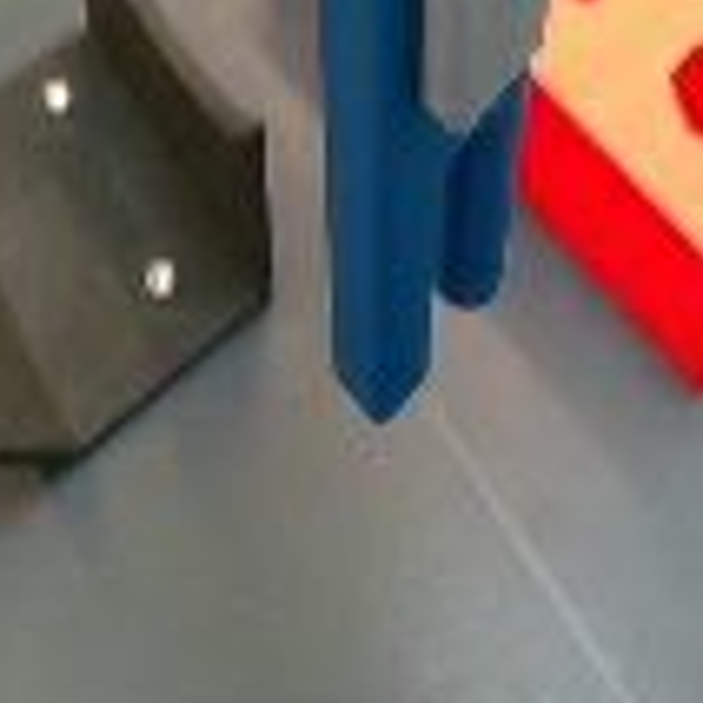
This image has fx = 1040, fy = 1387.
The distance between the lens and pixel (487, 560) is 33.3 centimeters.
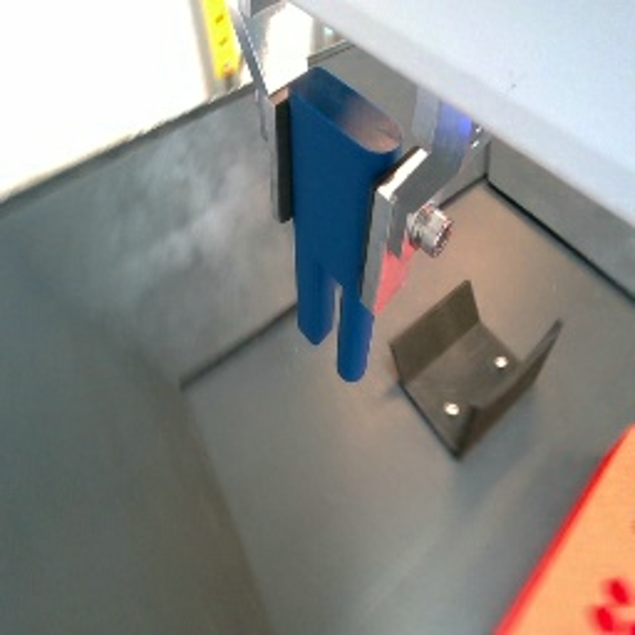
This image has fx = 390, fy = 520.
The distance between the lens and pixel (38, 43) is 43.7 centimeters.
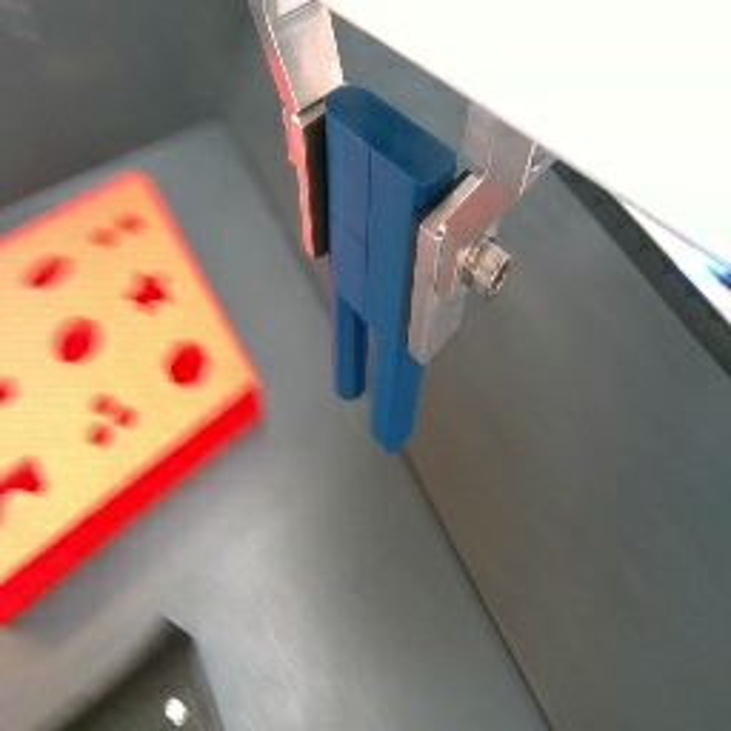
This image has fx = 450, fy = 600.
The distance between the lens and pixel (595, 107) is 6.2 centimeters.
